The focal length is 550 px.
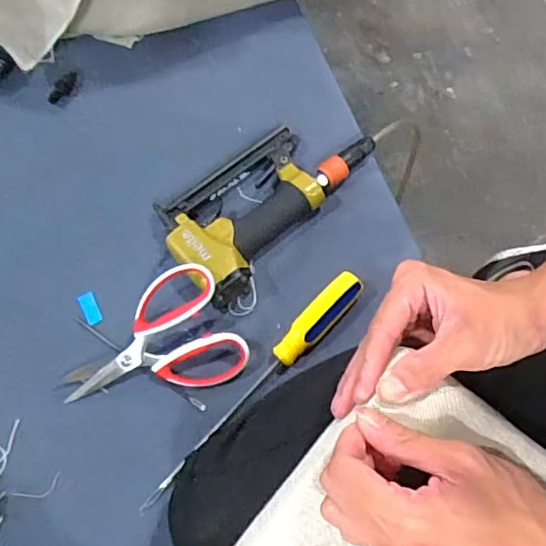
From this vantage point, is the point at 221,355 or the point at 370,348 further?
the point at 221,355

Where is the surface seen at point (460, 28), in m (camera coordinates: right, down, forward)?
(0.562, -0.733, 1.664)

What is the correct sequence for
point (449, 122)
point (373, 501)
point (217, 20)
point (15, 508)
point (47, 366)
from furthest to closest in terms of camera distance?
point (449, 122)
point (217, 20)
point (47, 366)
point (15, 508)
point (373, 501)

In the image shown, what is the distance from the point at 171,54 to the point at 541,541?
0.64 metres

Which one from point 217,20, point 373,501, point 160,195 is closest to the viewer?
point 373,501

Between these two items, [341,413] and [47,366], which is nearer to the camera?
[341,413]

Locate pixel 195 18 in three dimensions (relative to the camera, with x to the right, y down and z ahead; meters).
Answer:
(-0.099, -0.324, 0.705)

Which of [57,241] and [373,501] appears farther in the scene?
[57,241]

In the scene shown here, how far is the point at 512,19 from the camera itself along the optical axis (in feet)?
5.39

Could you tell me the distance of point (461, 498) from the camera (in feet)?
0.92

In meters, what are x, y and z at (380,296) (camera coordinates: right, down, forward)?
(0.110, 0.024, 0.569)

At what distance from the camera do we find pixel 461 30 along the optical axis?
1659mm

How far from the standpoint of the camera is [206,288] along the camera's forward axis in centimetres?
54.8

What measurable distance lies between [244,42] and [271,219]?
0.26 metres

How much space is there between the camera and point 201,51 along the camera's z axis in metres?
0.70

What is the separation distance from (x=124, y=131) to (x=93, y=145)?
0.04 meters

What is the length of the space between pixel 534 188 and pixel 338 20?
0.76 meters

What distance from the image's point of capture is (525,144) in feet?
4.88

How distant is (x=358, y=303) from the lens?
56.5 centimetres

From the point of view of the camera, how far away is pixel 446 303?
336 millimetres

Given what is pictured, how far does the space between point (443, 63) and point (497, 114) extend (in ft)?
0.77

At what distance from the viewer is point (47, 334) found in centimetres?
58.1

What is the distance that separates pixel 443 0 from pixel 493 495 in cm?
175.4
